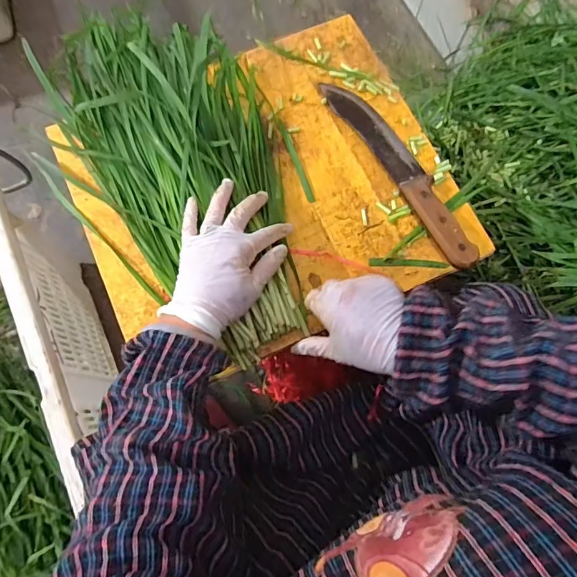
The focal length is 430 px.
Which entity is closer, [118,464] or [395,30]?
[118,464]

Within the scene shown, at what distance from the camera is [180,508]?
1.003 feet

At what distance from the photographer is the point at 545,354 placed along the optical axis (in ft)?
1.012

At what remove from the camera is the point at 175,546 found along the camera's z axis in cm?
29.6

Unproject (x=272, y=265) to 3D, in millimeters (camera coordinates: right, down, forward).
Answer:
(-15, -23, 420)

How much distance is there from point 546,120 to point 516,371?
19.41 inches

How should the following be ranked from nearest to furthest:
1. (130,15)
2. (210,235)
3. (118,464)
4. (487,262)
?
1. (118,464)
2. (210,235)
3. (130,15)
4. (487,262)

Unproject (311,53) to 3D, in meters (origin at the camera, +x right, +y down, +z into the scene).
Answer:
(0.030, -0.303, 0.545)

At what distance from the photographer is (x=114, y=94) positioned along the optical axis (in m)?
0.497

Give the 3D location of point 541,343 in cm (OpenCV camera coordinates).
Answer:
(18.2, 3.9, 30.8)

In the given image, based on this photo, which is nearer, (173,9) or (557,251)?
(557,251)

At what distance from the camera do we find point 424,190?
0.480 metres

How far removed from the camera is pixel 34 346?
0.497 metres

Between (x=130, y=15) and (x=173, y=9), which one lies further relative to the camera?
(x=173, y=9)

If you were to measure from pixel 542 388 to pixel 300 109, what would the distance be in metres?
0.404

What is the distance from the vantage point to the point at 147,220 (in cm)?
47.2

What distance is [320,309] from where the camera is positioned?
0.401 meters

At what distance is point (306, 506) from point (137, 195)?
373 millimetres

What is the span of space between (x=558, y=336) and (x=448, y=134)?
0.522m

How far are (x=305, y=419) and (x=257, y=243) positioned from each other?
19.7 cm

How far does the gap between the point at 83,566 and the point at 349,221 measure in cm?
38.5

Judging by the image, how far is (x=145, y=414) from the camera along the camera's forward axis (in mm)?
336

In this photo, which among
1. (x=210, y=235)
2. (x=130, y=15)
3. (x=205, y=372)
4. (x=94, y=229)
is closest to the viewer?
(x=205, y=372)
